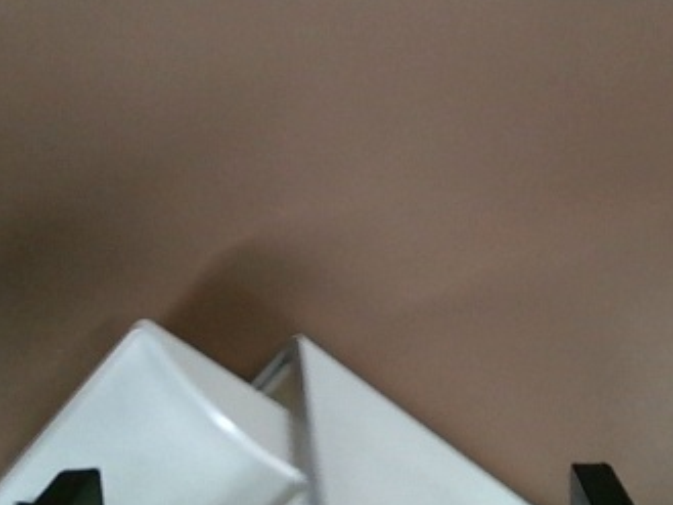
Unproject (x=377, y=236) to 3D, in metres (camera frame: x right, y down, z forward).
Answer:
(0.028, -0.012, 0.532)

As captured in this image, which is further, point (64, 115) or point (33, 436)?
point (33, 436)

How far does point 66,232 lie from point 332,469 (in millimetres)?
225

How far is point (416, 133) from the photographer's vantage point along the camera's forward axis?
50.5cm

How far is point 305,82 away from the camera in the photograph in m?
0.484

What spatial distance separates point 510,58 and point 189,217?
0.229m

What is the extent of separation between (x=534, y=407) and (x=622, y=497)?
19.28 inches

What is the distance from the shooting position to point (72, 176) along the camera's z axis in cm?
49.4

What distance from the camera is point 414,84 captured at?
49.1cm

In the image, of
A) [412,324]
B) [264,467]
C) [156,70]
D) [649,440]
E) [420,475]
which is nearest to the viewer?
[264,467]

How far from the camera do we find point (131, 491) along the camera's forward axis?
0.463 meters

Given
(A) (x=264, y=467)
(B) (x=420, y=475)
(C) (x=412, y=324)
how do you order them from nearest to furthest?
(A) (x=264, y=467), (B) (x=420, y=475), (C) (x=412, y=324)

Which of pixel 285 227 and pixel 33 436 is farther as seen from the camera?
pixel 33 436

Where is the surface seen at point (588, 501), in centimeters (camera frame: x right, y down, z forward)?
(4.3, 4.2, 13.6)

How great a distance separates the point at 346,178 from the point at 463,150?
3.09 inches

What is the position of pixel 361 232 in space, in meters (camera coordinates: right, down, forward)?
(0.017, -0.014, 0.530)

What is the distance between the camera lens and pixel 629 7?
1.584 feet

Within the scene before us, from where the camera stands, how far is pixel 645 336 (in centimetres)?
58.9

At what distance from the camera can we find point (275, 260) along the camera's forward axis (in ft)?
1.745

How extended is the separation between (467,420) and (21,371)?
0.316 meters

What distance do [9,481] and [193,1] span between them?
296 mm

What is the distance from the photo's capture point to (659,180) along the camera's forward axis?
536 mm

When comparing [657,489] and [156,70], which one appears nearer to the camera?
[156,70]
